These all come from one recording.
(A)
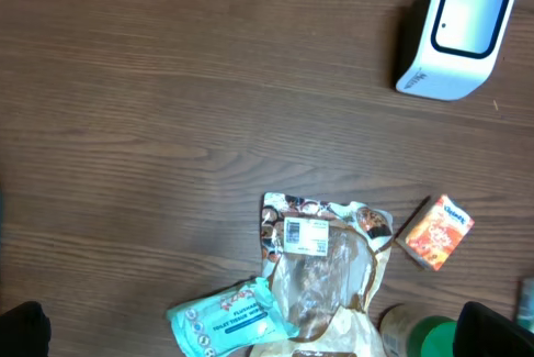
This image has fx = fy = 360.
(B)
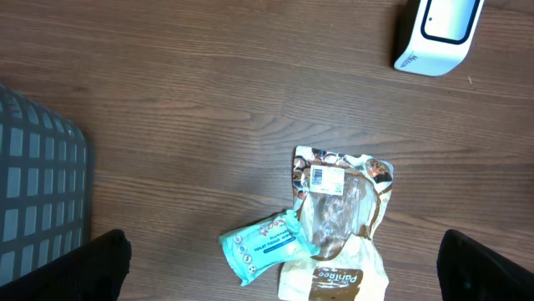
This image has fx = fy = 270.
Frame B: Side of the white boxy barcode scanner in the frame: right.
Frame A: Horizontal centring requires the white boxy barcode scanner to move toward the left.
